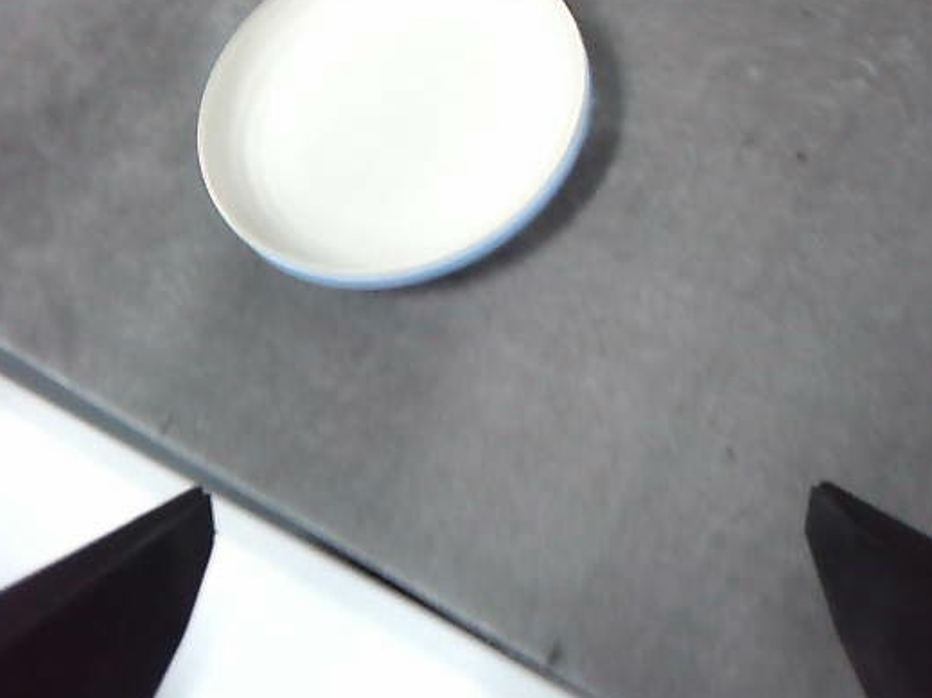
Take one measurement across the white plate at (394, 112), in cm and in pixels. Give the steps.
Physical size ≈ 20.1 cm
Opposite edges: (228, 224), (562, 2)
Apparent size = √((562 - 228)² + (224 - 2)²) = 401 px
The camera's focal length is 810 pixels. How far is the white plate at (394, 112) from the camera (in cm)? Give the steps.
Distance from the camera = focal length × physical size / apparent size = 810 × 20.1 / 401 = 40.6 cm
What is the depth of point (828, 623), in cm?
29.8
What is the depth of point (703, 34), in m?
0.420
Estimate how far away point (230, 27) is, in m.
0.509
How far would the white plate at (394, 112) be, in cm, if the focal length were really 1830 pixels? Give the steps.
Distance from the camera = focal length × physical size / apparent size = 1830 × 20.1 / 401 = 91.7 cm
